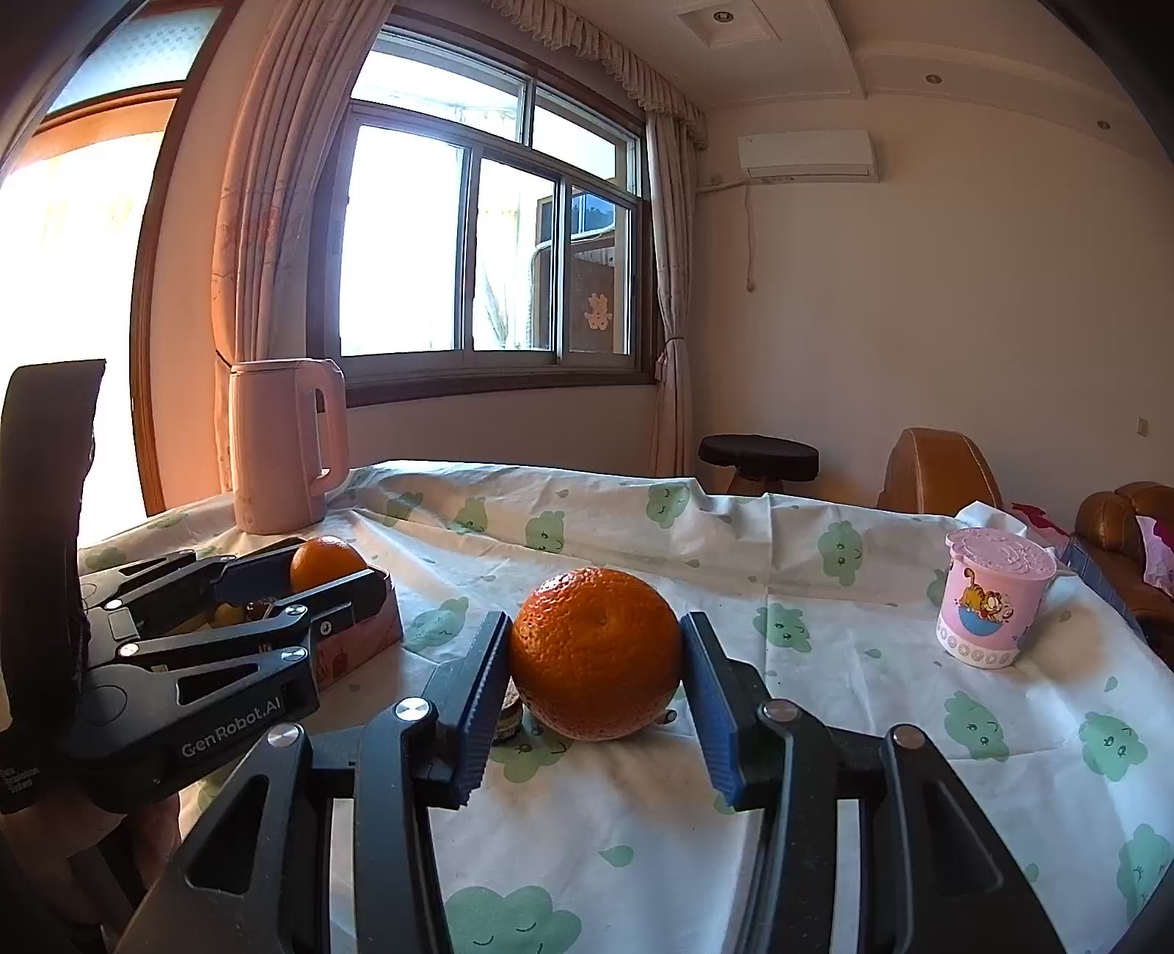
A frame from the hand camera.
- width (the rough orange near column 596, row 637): 4.2cm.
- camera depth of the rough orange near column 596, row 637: 10.1cm.
